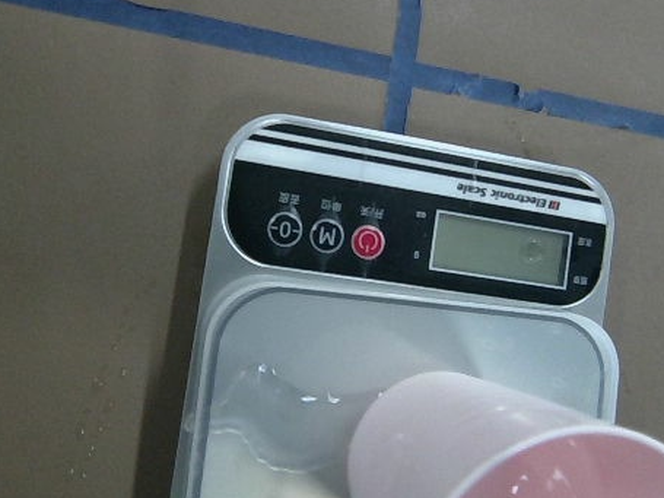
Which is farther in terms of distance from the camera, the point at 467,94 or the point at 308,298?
the point at 467,94

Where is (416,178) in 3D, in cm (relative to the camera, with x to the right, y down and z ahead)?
(3.0, -2.5, 23.9)

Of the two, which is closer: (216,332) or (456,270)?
(216,332)

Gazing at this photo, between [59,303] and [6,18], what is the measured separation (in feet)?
0.321

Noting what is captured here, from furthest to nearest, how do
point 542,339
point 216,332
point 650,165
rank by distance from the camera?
1. point 650,165
2. point 542,339
3. point 216,332

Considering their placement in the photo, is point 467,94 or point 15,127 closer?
point 15,127

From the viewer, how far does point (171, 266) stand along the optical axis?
241mm

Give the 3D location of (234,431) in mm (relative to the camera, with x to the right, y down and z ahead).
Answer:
(-30, 57, 213)

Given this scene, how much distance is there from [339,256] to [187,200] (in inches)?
2.28

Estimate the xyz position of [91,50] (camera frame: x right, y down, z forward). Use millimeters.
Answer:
(-83, -69, 234)

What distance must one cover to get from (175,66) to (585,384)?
0.183 metres

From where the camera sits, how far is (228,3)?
24.4 centimetres

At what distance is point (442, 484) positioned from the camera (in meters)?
0.158

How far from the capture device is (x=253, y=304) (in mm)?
214

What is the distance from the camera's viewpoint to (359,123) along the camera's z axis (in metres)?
0.255

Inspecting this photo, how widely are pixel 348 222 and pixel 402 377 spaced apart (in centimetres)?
5.5

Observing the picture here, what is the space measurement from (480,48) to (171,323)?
15.8 centimetres

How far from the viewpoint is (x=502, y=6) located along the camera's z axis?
0.266 meters

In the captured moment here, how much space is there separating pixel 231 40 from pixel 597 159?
154 millimetres

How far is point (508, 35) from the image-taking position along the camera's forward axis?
0.267 m

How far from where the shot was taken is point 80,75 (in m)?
0.234

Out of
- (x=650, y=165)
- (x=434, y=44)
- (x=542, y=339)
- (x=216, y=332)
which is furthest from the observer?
(x=650, y=165)

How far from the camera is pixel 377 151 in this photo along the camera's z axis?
23.7 centimetres
